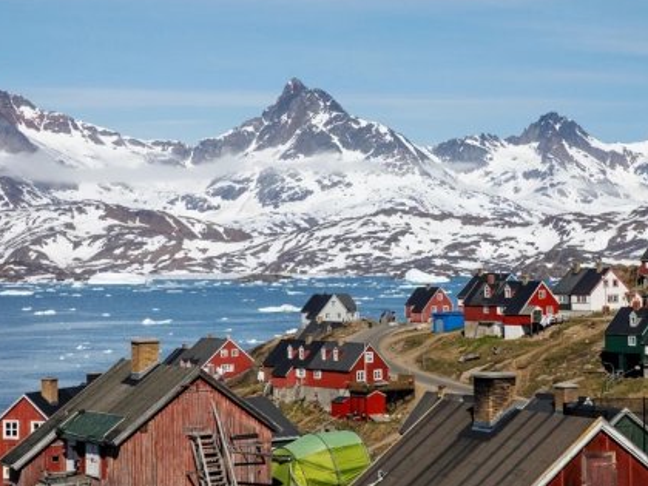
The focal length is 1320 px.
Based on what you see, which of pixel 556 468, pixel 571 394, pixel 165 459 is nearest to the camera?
pixel 556 468

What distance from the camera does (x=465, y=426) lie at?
3191 centimetres

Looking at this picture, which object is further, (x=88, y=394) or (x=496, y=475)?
(x=88, y=394)

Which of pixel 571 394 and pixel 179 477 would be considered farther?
pixel 179 477

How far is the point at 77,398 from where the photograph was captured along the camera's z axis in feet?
181

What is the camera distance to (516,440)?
30002mm

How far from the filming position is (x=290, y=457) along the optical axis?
173ft

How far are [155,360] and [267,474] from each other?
671 centimetres

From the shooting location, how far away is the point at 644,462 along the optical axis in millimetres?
29915

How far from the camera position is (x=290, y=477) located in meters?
52.3

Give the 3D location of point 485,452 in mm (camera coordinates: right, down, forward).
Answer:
(3754, 4893, 30411)

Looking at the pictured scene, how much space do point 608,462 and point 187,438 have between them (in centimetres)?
2200

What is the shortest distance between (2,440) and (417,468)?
155 ft

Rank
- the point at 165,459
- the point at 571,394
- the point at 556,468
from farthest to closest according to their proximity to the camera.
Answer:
the point at 165,459 → the point at 571,394 → the point at 556,468

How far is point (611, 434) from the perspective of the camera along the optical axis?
95.0 feet

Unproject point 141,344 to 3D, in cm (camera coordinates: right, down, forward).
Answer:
(-717, 401, 5219)

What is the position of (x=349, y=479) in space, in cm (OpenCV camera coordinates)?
(104, 967, 5374)

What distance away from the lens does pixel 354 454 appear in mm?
54626

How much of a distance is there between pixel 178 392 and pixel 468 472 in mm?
19303

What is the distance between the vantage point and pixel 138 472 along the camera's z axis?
4711cm

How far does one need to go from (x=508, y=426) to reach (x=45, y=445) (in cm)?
2760

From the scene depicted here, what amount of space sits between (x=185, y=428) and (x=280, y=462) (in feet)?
20.3

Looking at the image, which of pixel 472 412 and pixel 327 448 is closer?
pixel 472 412
